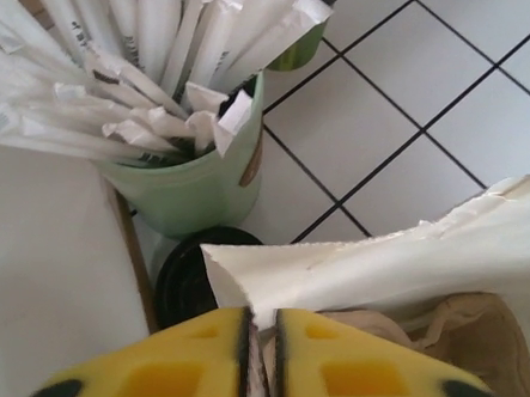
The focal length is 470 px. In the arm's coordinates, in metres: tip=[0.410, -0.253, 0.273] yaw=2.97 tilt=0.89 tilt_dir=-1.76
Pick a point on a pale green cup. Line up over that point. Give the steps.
Pale green cup: pixel (201, 194)
Going straight down, the gripper lands at: (254, 359)
Offset right in the image ≈ -0.031 m
Offset up in the image ≈ 0.084 m
Image right, in the arm's axes = (cos(yaw), sin(yaw)) = (cos(2.97), sin(2.97)) = (-0.985, 0.171)
Image up, in the arm's axes = (-sin(yaw), cos(yaw)) = (-0.171, -0.985)
Move = offset right × image right + offset up × image up = -0.031 × (-0.985, 0.171) + 0.084 × (-0.171, -0.985) = (0.016, -0.088) m
New position = tip + move = (0.410, -0.253) + (0.016, -0.088) = (0.426, -0.341) m
Distance to move = √(0.016² + (-0.088)²) = 0.089 m
Lined up before moving (within 0.02 m)? 0.089 ≥ 0.02, so no
